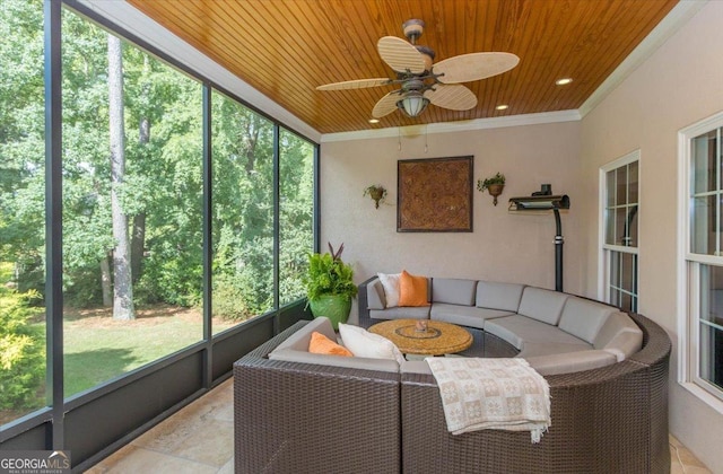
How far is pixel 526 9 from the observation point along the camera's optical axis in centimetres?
220

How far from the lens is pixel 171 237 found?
2748 millimetres

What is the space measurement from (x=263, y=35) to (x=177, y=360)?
2.65 m

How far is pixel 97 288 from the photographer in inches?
86.0

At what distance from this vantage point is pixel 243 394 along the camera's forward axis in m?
1.77

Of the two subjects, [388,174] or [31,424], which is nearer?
[31,424]

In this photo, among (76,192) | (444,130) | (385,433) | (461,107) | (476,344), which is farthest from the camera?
(444,130)

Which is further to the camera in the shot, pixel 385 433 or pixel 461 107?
pixel 461 107

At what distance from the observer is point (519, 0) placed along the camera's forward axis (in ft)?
6.92

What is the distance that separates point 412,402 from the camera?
5.06 ft

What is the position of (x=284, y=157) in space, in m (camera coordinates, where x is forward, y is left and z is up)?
(4.45, 1.04, 1.07)

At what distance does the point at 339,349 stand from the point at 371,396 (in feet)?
1.45

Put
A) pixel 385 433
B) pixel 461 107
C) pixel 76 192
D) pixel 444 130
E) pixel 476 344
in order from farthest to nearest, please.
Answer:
pixel 444 130
pixel 476 344
pixel 461 107
pixel 76 192
pixel 385 433

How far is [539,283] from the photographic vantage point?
4.46 meters

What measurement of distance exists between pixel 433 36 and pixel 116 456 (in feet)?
11.9

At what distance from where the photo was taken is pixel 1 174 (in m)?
1.69

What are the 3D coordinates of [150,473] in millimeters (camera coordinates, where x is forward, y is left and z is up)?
(1961, 1242, -1395)

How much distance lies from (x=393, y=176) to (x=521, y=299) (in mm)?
2446

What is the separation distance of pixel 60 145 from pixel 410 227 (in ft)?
12.9

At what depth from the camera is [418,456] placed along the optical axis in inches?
60.7

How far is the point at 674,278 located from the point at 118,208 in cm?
389

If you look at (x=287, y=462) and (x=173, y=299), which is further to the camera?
(x=173, y=299)

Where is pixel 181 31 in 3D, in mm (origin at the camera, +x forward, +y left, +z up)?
(2451, 1328, 1519)
